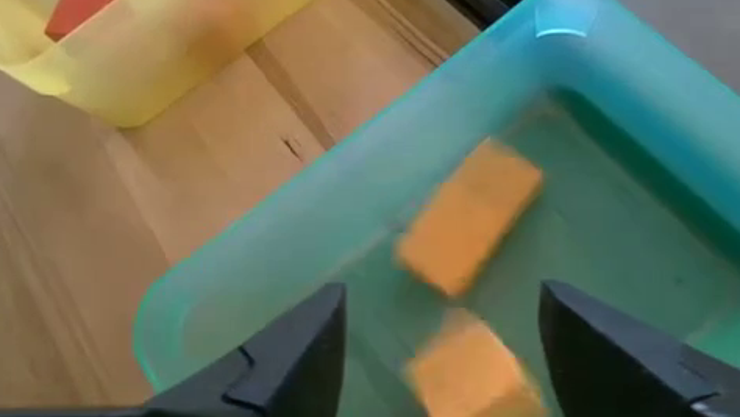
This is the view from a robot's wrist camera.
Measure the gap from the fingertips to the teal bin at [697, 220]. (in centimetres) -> Roughly 13.7 centimetres.
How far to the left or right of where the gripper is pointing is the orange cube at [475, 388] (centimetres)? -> Right by 1.3 centimetres.
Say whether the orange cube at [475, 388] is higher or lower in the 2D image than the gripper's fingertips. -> Lower.
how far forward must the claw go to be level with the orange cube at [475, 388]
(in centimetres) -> Roughly 3.6 centimetres.
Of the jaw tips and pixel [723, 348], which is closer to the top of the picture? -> The jaw tips.
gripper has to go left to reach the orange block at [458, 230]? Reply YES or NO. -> NO.
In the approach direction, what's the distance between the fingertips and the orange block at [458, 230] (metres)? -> Roughly 0.089 metres.
